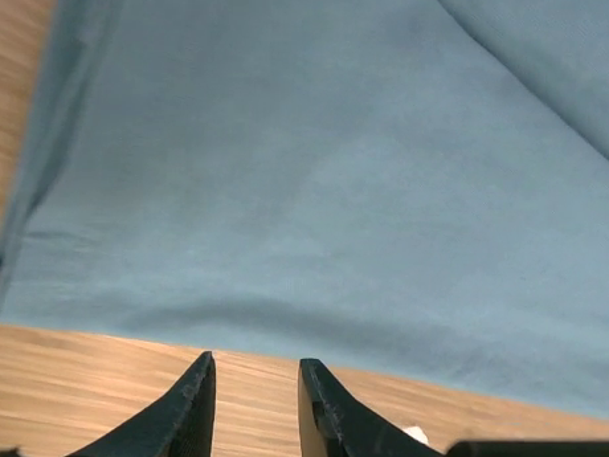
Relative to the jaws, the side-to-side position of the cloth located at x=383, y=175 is 4.3cm to the right.
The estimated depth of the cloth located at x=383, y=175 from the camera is 17.9cm.
